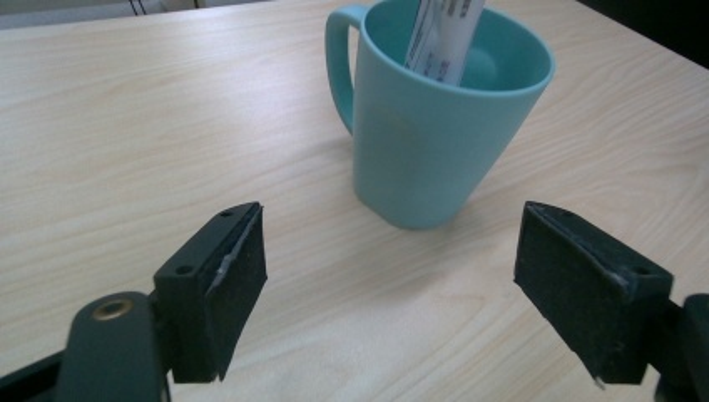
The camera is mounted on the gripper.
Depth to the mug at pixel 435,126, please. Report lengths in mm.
148 millimeters.
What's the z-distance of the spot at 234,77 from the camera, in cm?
29.0 centimeters.
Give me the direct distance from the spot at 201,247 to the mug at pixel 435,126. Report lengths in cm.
10.6 centimeters.
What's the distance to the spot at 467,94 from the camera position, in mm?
133 millimeters.
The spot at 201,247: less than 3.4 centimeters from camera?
No.
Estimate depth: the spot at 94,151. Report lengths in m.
0.226 meters.
